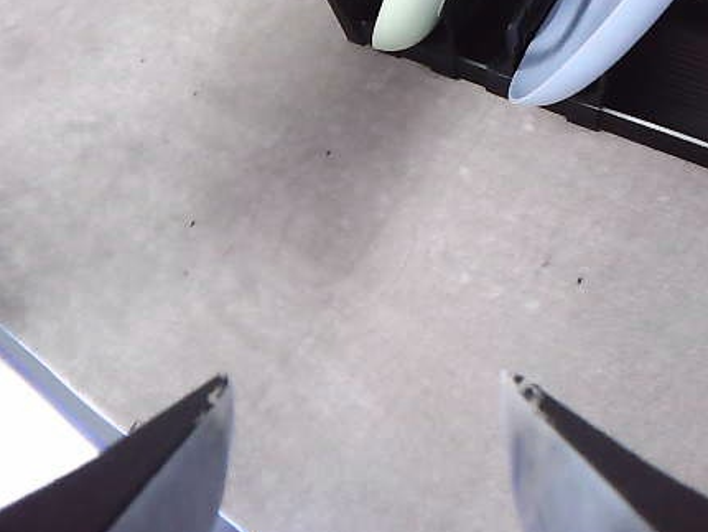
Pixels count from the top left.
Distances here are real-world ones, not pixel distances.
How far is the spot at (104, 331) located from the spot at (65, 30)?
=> 313 mm
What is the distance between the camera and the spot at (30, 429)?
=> 573 mm
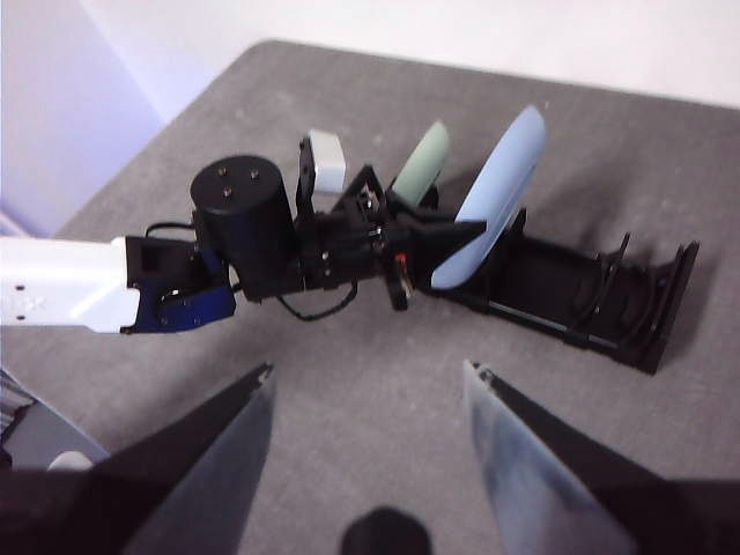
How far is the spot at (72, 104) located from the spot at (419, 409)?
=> 1295 mm
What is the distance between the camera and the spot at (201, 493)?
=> 85 mm
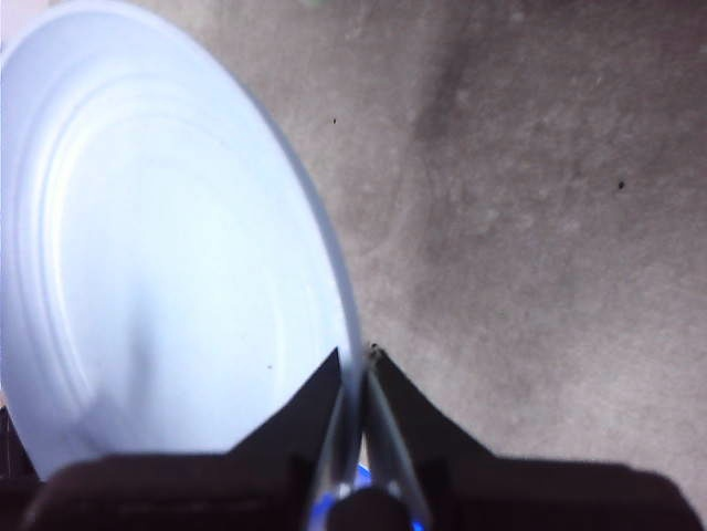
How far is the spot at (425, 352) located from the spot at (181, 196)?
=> 235 mm
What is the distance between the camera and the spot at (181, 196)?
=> 171 mm
